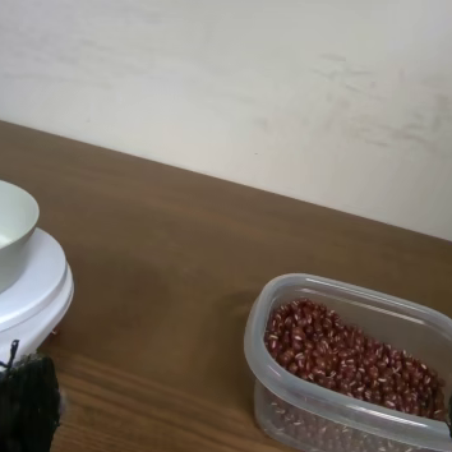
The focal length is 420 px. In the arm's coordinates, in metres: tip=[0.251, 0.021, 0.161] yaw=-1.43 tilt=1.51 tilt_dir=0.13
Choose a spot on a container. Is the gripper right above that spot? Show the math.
Container: at (336, 427)
Where the gripper would land: below the picture
Error right in the picture ≈ 0.072 m
Error up in the picture ≈ 0.092 m
Picture right, in the arm's axes = (cos(yaw), sin(yaw)) = (cos(-1.43), sin(-1.43)) = (0.140, -0.990)
Picture up, in the arm's axes = (-sin(yaw), cos(yaw)) = (0.990, 0.140)
Move = error right × picture right + error up × picture up = 0.072 × (0.140, -0.990) + 0.092 × (0.990, 0.140) = (0.101, -0.058) m
New position = tip + move = (0.251, 0.021) + (0.101, -0.058) = (0.352, -0.037) m
Length of the move = √(0.101² + (-0.058)²) = 0.116 m
Lined up (within 0.02 m)? 0.116 ≥ 0.02, so no
